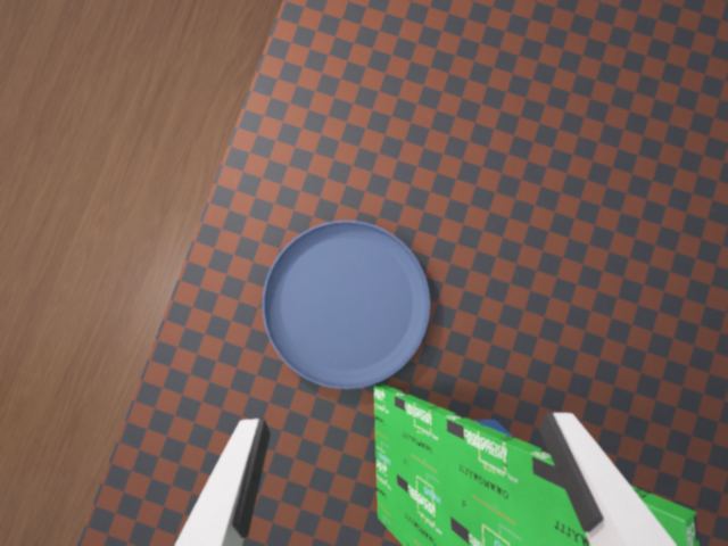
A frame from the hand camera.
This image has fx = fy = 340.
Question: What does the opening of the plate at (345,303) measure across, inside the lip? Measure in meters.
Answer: 0.16

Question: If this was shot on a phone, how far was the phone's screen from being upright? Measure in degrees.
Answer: 86

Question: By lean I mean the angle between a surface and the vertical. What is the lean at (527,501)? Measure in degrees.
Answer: 29

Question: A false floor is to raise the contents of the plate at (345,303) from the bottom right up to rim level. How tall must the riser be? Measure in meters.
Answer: 0.01

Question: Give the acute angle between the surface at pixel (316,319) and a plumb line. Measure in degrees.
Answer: 90

